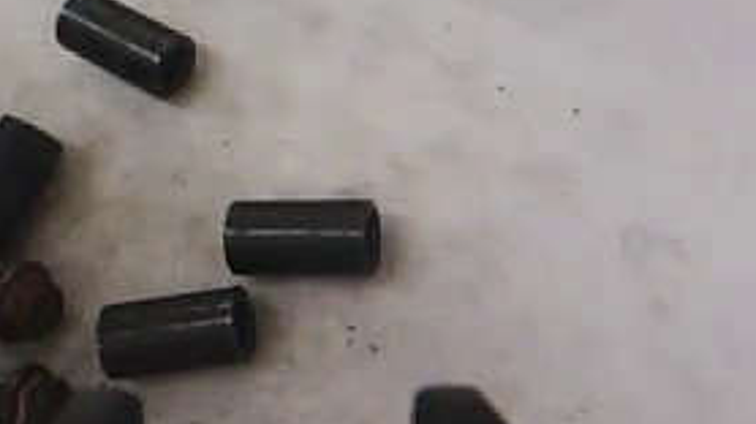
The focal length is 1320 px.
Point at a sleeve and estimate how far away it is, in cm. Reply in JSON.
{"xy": [172, 332], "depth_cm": 30.0}
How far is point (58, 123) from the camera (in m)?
0.348
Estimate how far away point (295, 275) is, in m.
0.311
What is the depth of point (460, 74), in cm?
31.9
